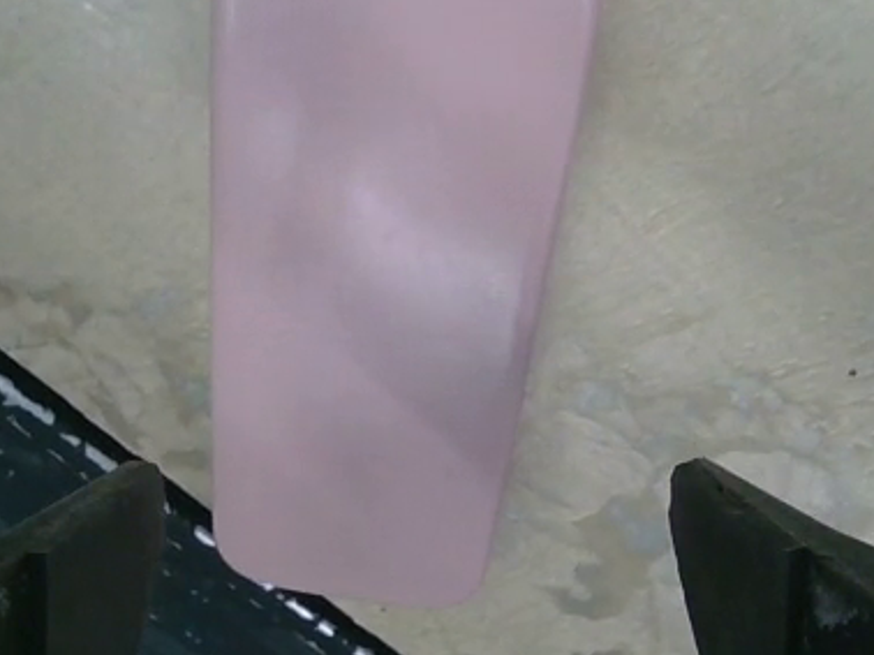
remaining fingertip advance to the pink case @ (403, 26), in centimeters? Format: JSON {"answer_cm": 7.0}
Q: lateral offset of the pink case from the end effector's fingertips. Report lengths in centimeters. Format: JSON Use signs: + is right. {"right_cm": -0.2}
